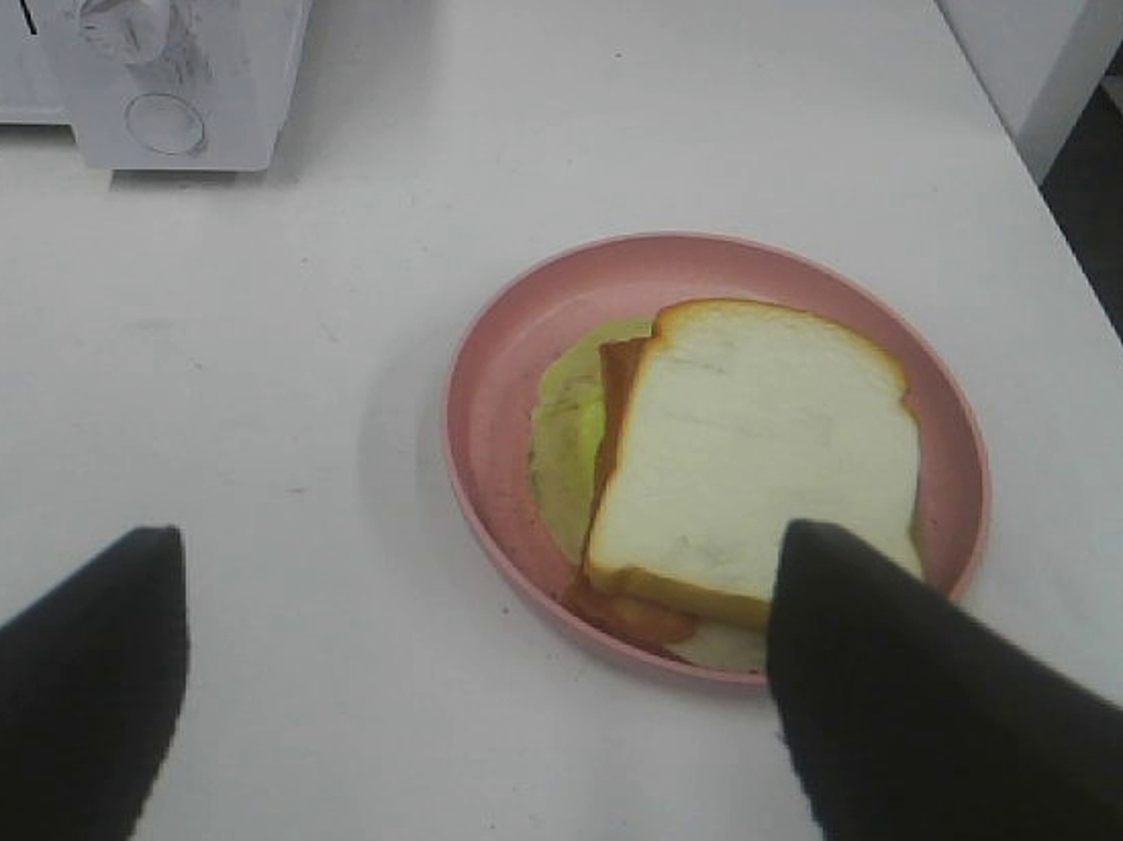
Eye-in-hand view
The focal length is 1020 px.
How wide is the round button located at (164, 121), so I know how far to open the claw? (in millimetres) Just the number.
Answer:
36
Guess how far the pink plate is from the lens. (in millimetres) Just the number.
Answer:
466
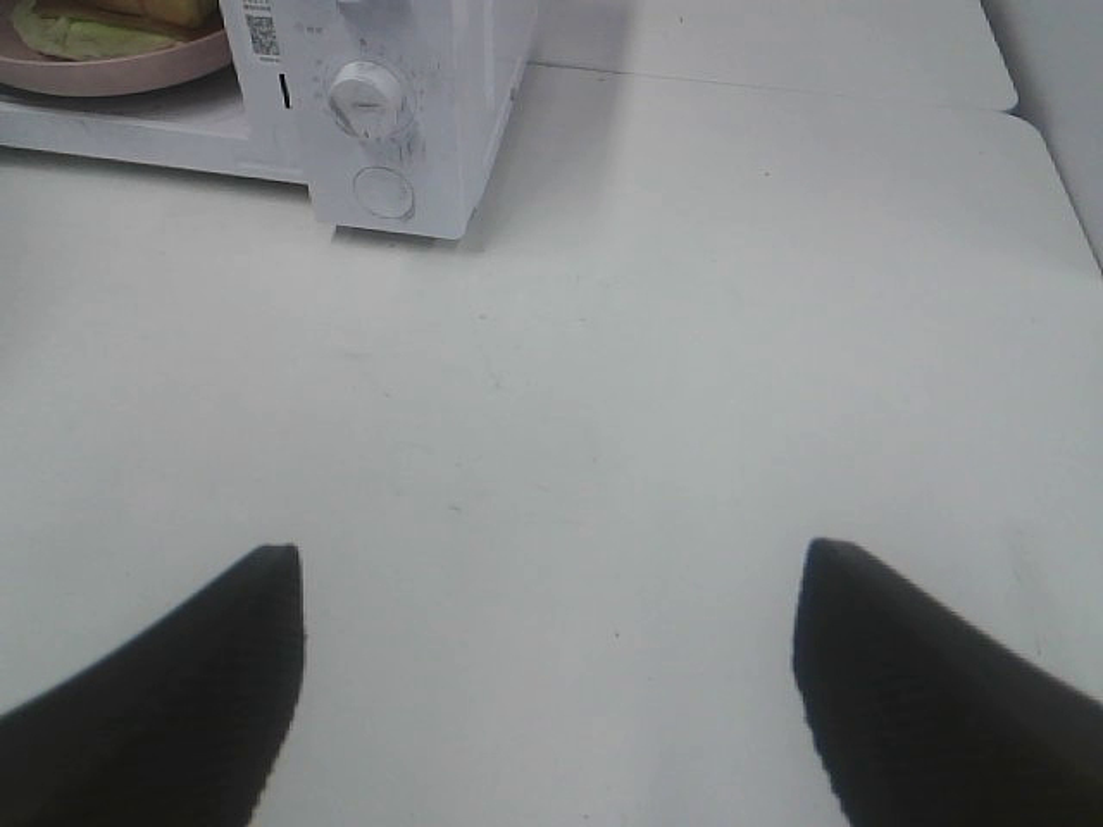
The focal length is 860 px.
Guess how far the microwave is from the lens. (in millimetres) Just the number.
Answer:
439
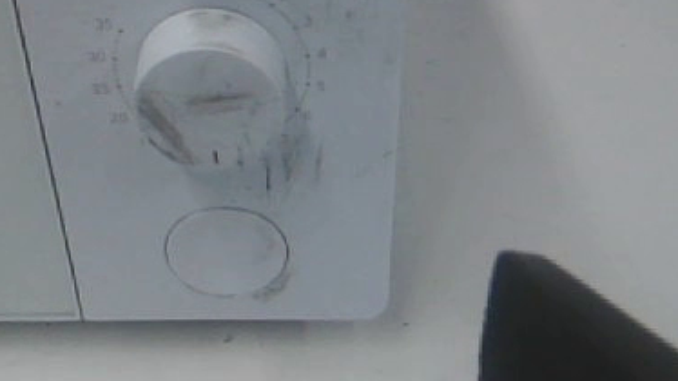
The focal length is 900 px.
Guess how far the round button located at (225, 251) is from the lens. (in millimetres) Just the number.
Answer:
259
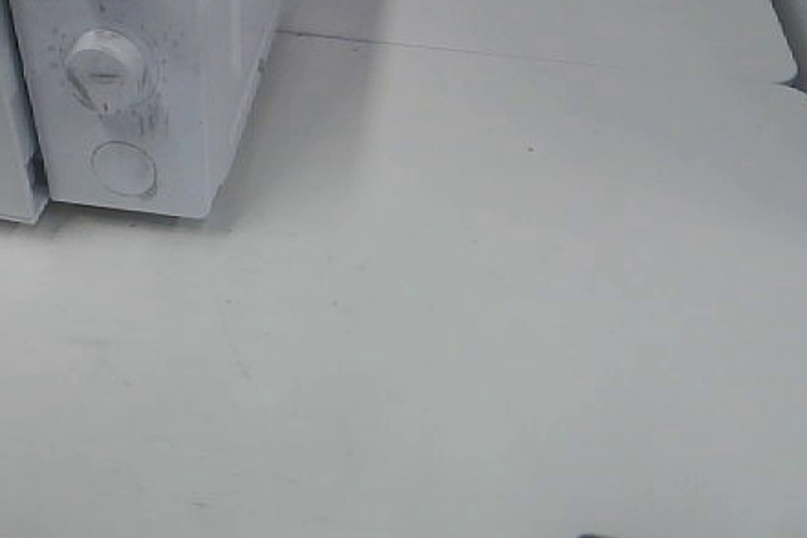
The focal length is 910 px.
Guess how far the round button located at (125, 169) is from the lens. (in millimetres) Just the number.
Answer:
501
